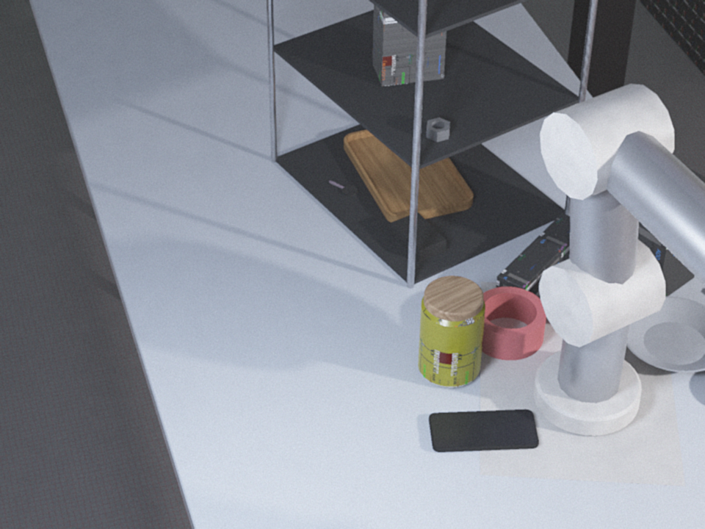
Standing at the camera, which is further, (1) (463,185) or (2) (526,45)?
(2) (526,45)

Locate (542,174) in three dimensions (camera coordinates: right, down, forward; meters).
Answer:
(0.308, -0.146, 2.548)

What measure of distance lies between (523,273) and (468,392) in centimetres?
22.7

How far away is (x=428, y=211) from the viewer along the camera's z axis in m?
2.441

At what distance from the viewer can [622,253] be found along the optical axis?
195.2 cm

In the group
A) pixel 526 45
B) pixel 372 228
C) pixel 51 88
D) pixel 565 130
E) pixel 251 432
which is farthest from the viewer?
pixel 51 88

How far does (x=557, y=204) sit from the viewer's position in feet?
8.133

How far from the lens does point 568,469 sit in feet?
6.760

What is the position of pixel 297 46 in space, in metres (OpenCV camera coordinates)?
(-0.085, -0.336, 2.427)

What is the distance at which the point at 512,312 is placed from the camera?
7.465 feet

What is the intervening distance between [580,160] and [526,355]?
435 millimetres

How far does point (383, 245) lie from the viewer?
2.398 meters

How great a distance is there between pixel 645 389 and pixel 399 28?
62.6 centimetres

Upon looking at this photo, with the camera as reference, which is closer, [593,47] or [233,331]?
[233,331]

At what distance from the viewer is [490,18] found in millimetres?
2911

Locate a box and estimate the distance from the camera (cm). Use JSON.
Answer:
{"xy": [424, 237], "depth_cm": 237.6}

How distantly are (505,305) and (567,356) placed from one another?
208 mm

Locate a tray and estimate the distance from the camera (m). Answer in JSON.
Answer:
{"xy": [396, 180], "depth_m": 2.518}

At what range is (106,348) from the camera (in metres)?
3.518
